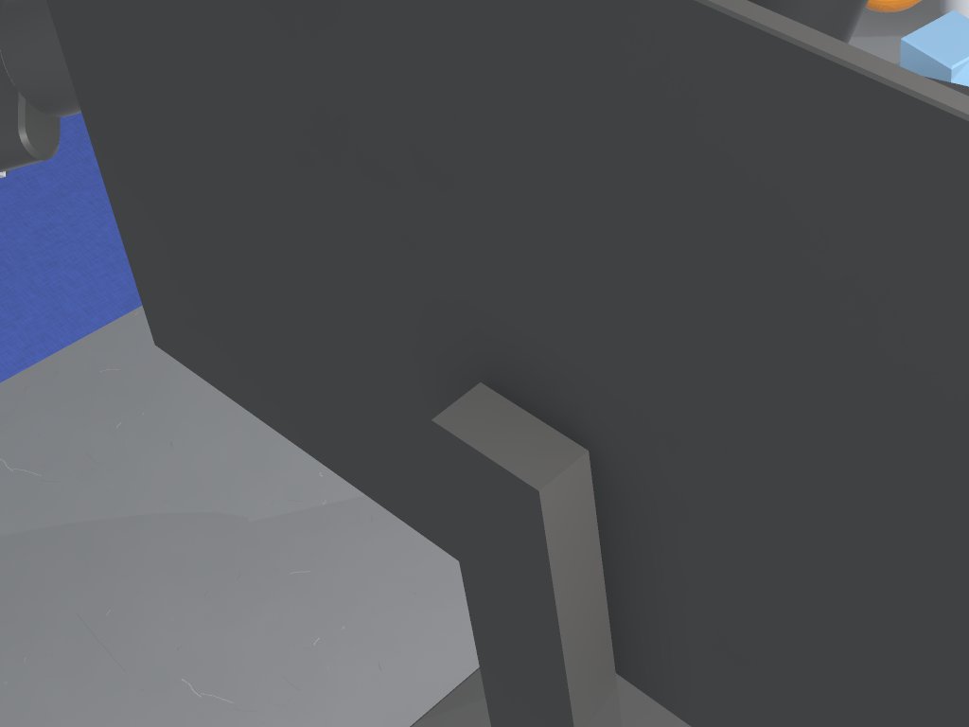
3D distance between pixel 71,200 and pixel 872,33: 144cm.
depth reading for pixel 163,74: 81cm.
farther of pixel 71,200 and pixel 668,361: Pixel 71,200.
